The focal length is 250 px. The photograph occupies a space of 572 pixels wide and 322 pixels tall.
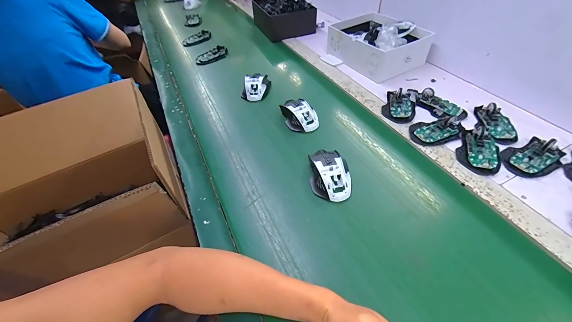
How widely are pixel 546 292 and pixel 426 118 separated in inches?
14.44

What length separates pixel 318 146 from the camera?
1.755 ft

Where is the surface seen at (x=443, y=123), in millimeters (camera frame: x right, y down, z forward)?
(340, -81, 541)

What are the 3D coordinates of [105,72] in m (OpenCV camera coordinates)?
(-0.590, -0.289, 0.822)

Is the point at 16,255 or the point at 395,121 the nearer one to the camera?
the point at 16,255

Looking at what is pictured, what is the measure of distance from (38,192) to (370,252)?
81.7 cm

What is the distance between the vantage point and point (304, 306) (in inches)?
11.15

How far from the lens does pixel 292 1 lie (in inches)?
35.76

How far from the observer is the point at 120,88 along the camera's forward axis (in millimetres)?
729

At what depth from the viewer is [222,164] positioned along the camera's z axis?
0.52 meters

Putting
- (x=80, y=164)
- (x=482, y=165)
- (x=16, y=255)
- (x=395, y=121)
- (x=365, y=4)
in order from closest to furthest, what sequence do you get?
(x=16, y=255) < (x=482, y=165) < (x=395, y=121) < (x=80, y=164) < (x=365, y=4)

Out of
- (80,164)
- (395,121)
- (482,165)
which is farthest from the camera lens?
(80,164)

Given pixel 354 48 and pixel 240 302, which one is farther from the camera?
pixel 354 48

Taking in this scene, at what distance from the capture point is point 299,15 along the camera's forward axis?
89.9cm

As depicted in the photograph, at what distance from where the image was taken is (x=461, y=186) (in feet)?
1.49

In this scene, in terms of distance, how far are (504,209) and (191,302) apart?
0.49 metres

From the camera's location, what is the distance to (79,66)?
0.75m

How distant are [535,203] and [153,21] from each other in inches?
50.23

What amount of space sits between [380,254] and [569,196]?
338 millimetres

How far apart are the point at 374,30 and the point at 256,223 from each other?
68.6 centimetres

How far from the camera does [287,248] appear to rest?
0.39 metres

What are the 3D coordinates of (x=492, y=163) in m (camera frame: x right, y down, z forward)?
(0.381, 0.004, 0.463)

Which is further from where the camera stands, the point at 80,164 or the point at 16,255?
the point at 80,164
